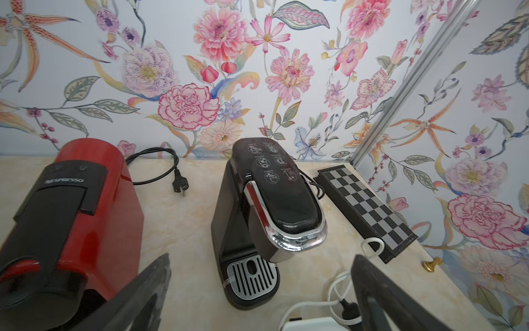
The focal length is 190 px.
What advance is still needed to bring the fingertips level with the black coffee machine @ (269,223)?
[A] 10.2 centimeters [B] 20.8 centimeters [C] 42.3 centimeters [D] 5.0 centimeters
[A] 10.2 centimeters
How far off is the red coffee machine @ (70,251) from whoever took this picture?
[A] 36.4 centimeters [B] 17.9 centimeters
[B] 17.9 centimeters
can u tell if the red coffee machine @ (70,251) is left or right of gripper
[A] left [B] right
[A] left
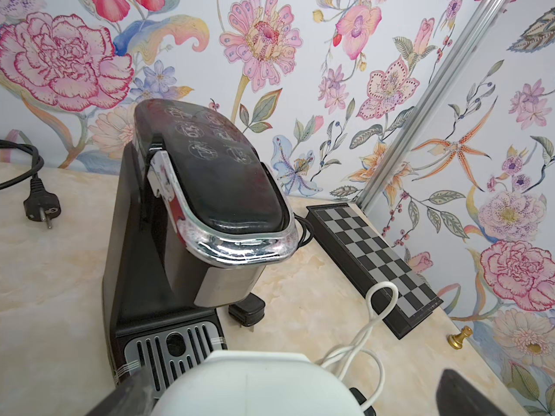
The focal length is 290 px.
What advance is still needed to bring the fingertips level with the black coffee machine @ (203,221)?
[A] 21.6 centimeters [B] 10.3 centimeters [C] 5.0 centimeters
[B] 10.3 centimeters
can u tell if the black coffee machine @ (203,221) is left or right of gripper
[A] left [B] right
[A] left
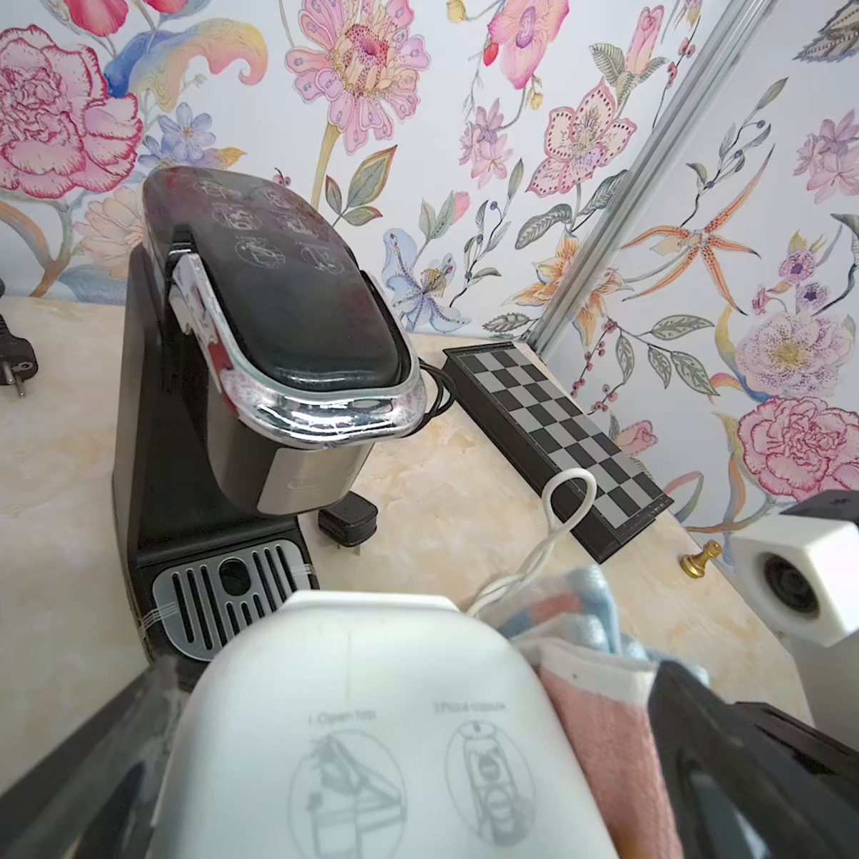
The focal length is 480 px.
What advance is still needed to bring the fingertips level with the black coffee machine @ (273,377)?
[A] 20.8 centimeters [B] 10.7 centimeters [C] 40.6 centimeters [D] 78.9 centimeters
[B] 10.7 centimeters
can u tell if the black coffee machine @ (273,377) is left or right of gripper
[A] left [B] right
[A] left
